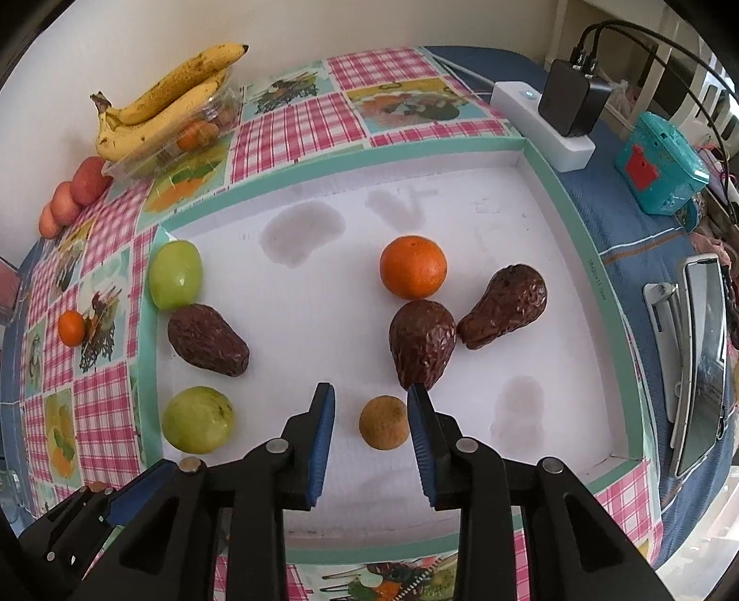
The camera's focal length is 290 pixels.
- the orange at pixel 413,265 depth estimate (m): 0.141
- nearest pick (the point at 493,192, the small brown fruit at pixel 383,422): small brown fruit at pixel 383,422
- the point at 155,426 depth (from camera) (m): 0.137
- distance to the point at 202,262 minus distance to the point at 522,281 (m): 0.062
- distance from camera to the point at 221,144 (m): 0.251
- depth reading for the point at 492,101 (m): 0.231
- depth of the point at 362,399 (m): 0.148
